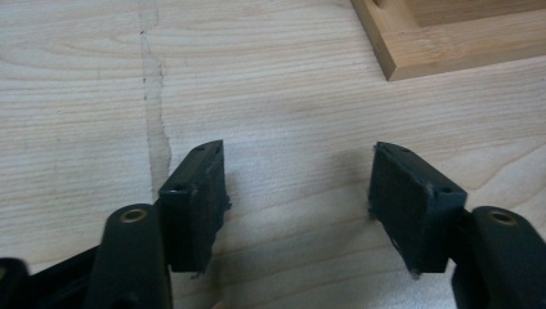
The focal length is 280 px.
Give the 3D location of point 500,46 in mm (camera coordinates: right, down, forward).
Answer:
(104, -49, 125)

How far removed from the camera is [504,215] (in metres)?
0.06

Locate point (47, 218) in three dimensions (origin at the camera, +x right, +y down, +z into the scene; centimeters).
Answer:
(-8.2, 2.3, 10.1)

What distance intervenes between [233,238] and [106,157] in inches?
2.41

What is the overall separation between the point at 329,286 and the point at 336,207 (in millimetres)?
27

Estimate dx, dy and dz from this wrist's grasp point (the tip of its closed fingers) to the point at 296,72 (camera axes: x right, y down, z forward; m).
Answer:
(0.001, -0.044, 0.017)

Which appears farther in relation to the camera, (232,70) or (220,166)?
(232,70)

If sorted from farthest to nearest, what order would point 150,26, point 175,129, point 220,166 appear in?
point 150,26 → point 175,129 → point 220,166

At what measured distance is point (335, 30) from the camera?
5.52 inches

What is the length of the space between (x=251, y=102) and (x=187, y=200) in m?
0.07

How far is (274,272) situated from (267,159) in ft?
0.14

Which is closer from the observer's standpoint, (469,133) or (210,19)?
(469,133)

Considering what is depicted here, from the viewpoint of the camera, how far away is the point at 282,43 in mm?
137

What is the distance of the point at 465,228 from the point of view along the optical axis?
6.3 cm

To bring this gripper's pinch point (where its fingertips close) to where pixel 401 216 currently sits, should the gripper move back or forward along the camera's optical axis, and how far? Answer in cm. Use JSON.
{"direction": "back", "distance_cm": 3.8}

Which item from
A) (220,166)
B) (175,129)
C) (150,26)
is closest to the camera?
(220,166)

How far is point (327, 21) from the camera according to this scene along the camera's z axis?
0.468ft

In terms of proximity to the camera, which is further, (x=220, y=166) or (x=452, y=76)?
(x=452, y=76)

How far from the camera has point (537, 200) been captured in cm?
10.5

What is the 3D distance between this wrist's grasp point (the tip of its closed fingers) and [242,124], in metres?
0.03

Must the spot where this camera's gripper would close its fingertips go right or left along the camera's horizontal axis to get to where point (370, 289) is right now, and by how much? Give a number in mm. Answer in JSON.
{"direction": "right", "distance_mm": 22}

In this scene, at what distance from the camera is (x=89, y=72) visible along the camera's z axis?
5.05 inches

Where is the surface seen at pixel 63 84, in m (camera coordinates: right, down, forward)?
(-0.094, -0.032, 0.125)

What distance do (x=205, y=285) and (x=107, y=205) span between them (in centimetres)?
4.7

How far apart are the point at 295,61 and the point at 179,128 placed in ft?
0.20

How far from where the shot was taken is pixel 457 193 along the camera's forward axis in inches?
2.47

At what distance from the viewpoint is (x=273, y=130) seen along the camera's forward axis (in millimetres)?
117
